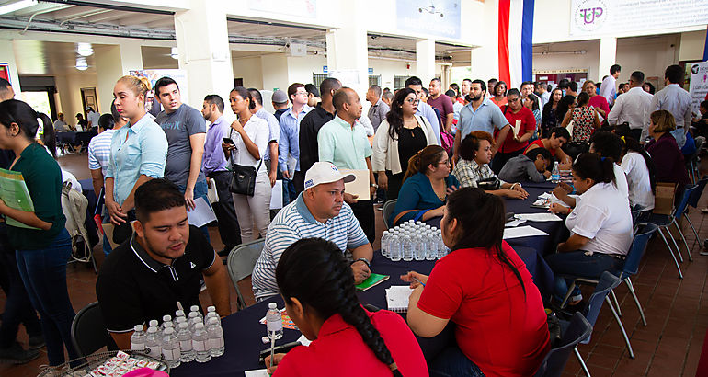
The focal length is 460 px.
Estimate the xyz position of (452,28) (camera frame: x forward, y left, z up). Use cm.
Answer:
(1327, -285, 460)

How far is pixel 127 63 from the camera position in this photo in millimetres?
11516

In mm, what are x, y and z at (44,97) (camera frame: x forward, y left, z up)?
(22062, 14817, 4381)

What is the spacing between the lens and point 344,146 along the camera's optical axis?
385cm

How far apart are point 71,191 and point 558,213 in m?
4.42

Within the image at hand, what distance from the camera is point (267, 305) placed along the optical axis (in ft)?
6.62

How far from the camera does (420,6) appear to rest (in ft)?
38.0

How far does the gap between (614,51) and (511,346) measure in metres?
15.2

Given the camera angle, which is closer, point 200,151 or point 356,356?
point 356,356

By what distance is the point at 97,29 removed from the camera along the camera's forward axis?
390 inches

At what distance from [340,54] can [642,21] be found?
9.82 metres

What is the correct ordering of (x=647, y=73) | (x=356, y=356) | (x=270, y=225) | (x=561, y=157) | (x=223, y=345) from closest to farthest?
(x=356, y=356) → (x=223, y=345) → (x=270, y=225) → (x=561, y=157) → (x=647, y=73)

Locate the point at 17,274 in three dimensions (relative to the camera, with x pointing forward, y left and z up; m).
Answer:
(2.87, 2.09, -0.54)

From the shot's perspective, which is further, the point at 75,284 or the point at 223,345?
the point at 75,284

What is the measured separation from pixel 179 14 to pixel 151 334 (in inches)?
249

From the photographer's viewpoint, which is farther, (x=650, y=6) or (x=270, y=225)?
(x=650, y=6)

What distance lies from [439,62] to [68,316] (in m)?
21.0

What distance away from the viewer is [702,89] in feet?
29.5

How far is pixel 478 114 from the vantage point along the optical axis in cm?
587

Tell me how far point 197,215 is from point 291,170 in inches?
85.1

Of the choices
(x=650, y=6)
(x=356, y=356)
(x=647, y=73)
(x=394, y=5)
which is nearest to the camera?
(x=356, y=356)

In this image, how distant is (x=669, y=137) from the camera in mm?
4742

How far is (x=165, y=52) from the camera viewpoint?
15062 mm
